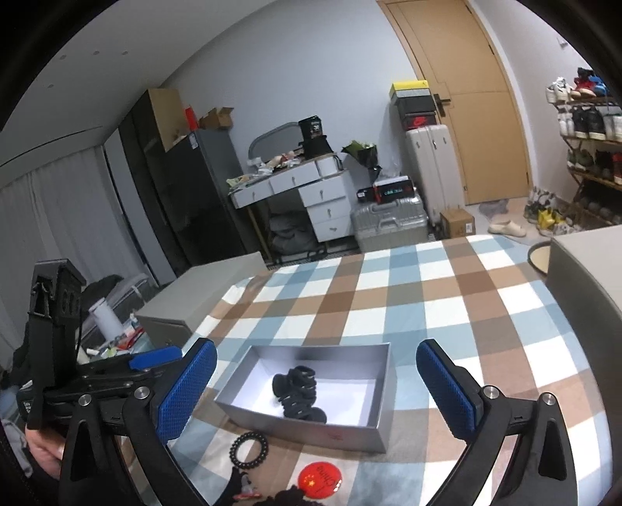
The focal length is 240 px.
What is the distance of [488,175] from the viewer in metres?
1.617

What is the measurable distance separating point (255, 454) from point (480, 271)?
442 millimetres

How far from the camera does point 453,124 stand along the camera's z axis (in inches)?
59.53

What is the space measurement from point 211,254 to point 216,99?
1.684 meters

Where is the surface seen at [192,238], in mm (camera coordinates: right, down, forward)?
(-1323, -343, 2265)

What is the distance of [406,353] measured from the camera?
27.9 centimetres

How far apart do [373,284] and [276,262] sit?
5.840ft

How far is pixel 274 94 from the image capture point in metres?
1.758

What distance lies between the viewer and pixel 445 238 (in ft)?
4.557

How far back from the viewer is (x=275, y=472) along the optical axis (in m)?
0.182

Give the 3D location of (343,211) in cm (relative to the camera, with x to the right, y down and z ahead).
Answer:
(19.1, -43.1, 172.3)

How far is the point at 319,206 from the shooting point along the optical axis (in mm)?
1749

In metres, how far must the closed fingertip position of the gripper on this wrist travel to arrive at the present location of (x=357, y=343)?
0.221

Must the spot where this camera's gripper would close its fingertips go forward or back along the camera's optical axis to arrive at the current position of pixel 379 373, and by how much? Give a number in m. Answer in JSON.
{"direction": "forward", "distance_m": 0.121}

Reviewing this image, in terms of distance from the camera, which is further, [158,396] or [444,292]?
[444,292]

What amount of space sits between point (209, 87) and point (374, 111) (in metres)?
1.762

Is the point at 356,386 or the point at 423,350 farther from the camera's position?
the point at 356,386

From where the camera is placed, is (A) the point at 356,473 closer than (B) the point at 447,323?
Yes

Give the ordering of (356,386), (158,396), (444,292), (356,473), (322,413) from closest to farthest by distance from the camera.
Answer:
(158,396), (356,473), (322,413), (356,386), (444,292)

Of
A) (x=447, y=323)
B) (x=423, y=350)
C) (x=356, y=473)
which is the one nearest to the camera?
(x=423, y=350)

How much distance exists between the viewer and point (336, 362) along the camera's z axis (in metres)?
0.262

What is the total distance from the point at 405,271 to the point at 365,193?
1.187 meters

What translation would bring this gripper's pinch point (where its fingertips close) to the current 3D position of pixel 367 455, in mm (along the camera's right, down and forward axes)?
(46, 142, 48)

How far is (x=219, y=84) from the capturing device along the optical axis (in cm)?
178.1

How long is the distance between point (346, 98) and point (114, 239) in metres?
3.221

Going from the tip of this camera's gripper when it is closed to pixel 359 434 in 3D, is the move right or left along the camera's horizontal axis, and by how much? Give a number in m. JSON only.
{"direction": "right", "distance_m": 0.032}

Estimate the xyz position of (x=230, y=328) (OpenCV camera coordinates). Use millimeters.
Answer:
(-189, 125, 484)
